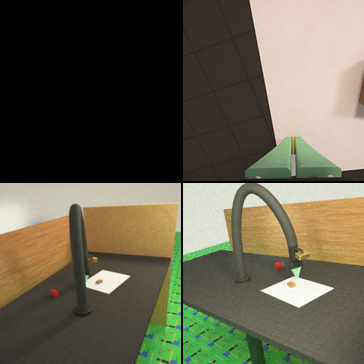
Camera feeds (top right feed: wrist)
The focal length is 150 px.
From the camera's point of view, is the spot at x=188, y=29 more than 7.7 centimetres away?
yes
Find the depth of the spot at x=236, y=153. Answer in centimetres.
14.9
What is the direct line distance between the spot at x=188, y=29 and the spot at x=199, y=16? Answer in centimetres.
1.4
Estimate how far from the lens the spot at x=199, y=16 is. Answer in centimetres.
13.2
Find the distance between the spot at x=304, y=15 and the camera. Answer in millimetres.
117
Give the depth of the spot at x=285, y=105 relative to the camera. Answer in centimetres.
13.2
